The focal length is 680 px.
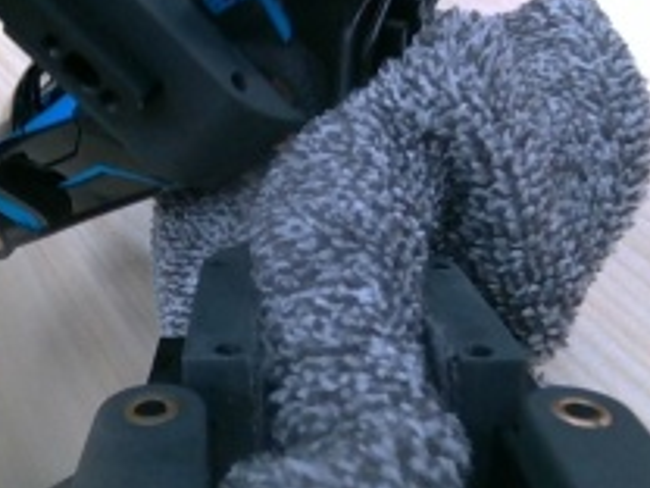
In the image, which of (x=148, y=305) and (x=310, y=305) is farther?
(x=148, y=305)

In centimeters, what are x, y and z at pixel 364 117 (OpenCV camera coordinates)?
(0.5, -1.7, 9.5)

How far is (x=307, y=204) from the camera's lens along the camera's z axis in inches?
3.49

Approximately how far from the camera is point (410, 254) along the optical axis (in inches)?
3.58

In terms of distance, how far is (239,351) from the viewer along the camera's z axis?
0.076 m

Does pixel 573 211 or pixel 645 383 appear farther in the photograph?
pixel 645 383

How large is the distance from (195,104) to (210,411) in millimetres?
42

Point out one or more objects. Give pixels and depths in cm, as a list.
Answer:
- grey terry cloth [448, 201]: 10.3 cm

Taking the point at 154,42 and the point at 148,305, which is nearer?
the point at 154,42

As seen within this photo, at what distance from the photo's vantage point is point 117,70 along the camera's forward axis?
9.0 centimetres

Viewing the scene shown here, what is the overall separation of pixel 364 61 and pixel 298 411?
0.053m

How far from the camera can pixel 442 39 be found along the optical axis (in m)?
0.106

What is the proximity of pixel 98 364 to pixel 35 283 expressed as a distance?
43 mm

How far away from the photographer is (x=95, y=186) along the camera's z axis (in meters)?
0.135

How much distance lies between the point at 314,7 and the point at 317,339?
6.2cm

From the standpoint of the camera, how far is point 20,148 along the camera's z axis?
133 mm

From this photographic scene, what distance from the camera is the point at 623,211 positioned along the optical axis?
0.120 m

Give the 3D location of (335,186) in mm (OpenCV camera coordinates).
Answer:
(1, -7, 89)
